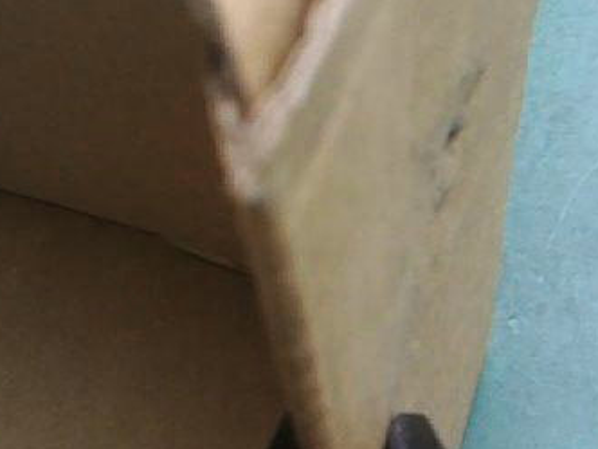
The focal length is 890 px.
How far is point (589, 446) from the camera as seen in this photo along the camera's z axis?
225mm

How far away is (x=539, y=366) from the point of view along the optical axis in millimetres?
238

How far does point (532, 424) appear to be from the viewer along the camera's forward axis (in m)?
0.230

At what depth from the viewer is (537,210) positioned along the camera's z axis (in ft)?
0.866

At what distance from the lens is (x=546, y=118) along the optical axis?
28.1cm

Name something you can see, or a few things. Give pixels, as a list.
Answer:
- box (44, 320)

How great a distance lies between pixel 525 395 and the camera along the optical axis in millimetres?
234
